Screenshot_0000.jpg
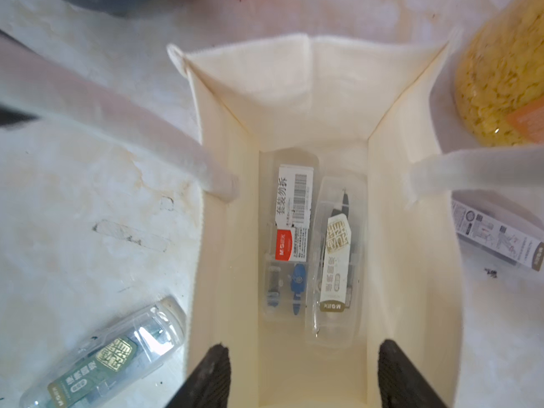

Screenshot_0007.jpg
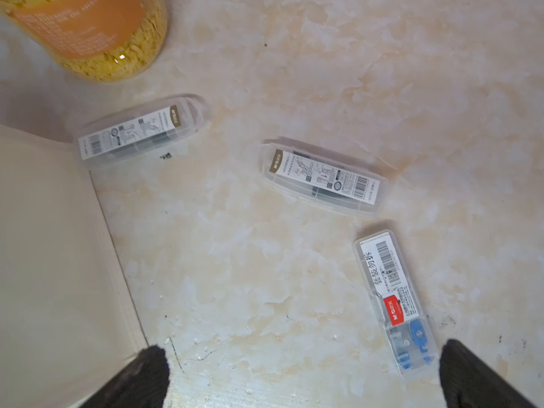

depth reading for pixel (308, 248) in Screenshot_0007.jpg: 295 mm
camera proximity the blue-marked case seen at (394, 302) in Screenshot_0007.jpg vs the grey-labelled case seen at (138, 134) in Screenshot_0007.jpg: The blue-marked case
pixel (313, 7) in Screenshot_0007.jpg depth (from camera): 345 mm
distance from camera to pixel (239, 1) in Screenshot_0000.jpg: 285 mm
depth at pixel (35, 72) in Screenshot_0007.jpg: 384 mm
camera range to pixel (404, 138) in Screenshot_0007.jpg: 300 mm
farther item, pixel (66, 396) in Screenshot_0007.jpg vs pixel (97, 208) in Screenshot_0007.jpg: Pixel (97, 208) in Screenshot_0007.jpg
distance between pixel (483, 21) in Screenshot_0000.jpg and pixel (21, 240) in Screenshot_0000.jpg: 484 mm
